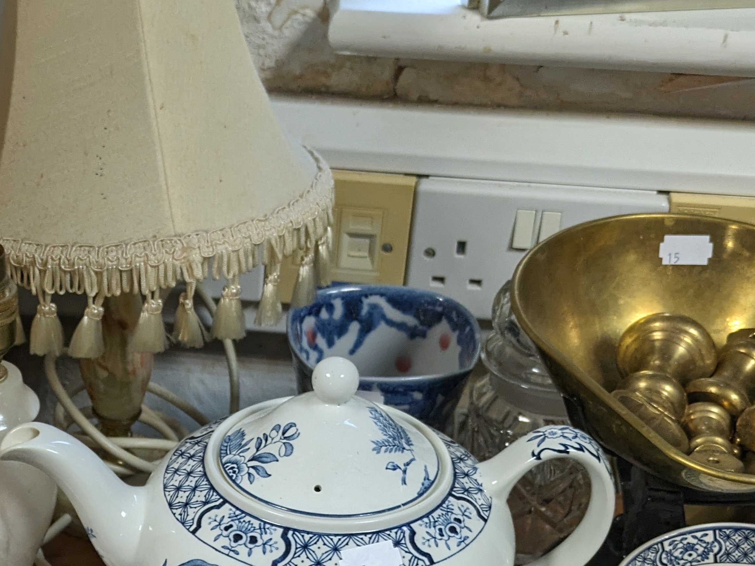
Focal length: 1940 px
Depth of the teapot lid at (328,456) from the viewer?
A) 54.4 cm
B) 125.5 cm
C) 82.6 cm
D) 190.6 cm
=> C)
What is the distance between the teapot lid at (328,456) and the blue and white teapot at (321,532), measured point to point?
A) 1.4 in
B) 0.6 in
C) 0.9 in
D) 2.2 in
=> A)
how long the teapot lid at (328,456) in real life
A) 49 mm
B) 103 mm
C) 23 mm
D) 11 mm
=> B)
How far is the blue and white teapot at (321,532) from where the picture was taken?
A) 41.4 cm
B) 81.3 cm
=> B)
